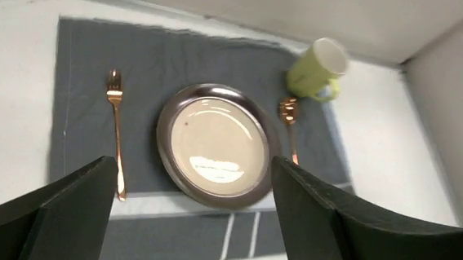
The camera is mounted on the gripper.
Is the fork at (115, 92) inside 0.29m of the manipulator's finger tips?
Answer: no
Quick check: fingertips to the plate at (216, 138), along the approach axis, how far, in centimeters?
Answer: 24.7cm or so.
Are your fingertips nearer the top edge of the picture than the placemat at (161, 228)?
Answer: Yes.
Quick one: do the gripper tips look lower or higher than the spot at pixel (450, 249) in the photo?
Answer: In the photo, the gripper tips appear higher than the spot at pixel (450, 249).
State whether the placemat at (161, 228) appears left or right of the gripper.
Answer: left
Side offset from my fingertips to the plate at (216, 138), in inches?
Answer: Estimate: 1.1in right.
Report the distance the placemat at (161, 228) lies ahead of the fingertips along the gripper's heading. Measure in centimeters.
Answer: 9.3cm in the pointing direction.
